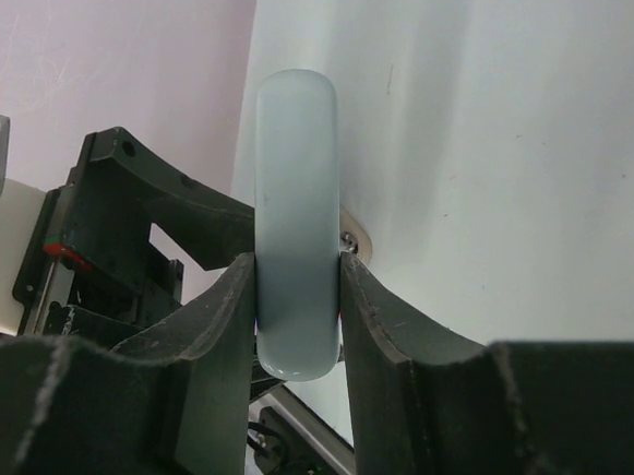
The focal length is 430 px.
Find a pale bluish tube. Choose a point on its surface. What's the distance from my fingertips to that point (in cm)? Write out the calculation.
Where the fingertips would meet: at (298, 264), depth ≈ 14.9 cm
Pale bluish tube: at (298, 201), depth ≈ 13.5 cm
Ahead = object depth - fingertip depth = 13.5 - 14.9 = -1.4 cm
Right of the fingertips ≈ 0.0 cm
Down from the fingertips ≈ -2.1 cm
Distance = √(ahead² + right² + down²) = √((-1.4)² + 0.0² + (-2.1)²) = 2.5 cm
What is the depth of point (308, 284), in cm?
13.5
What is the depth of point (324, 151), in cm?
13.6
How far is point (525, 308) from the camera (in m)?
0.258
